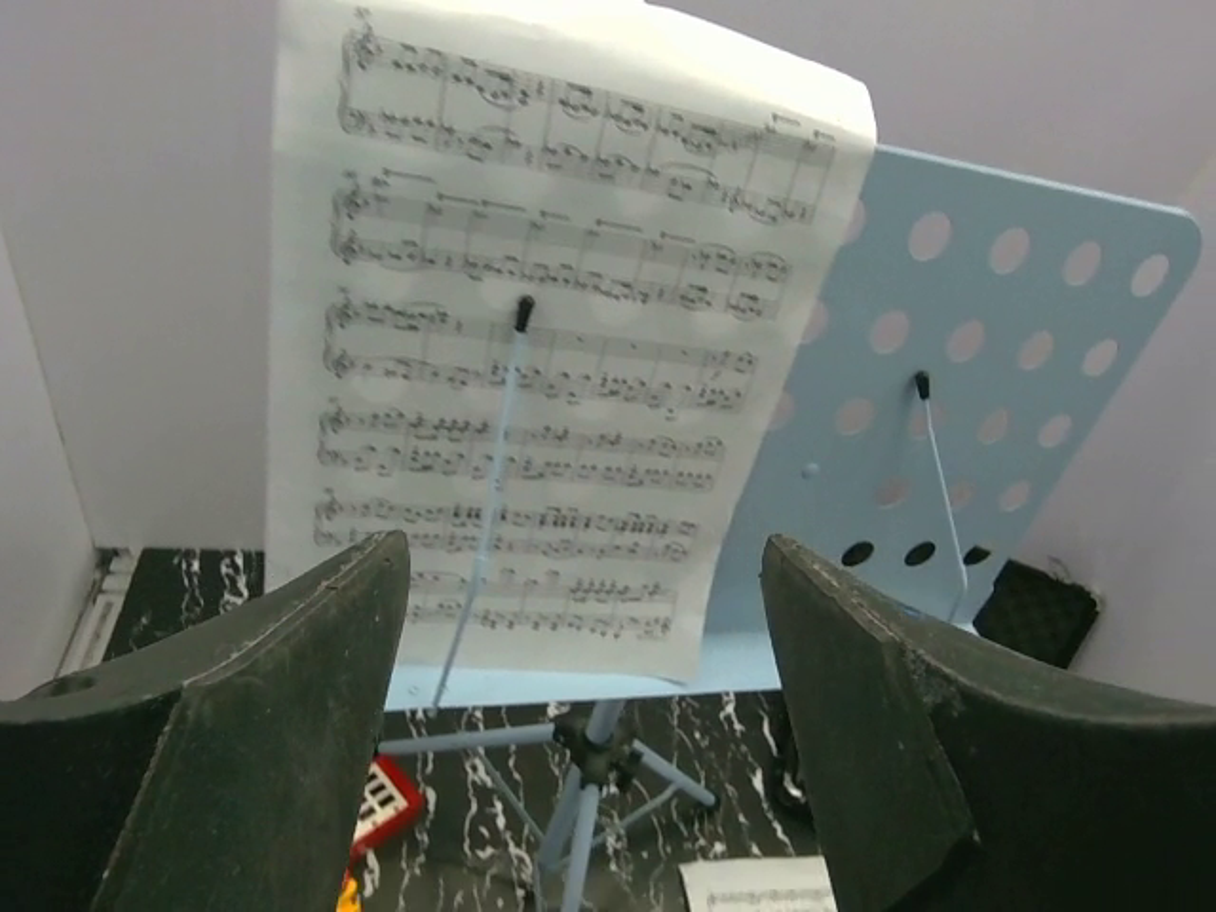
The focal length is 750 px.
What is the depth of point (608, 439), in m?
0.317
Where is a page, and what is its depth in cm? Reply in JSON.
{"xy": [631, 166], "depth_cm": 25.4}
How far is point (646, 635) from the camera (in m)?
0.373
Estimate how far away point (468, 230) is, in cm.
25.6
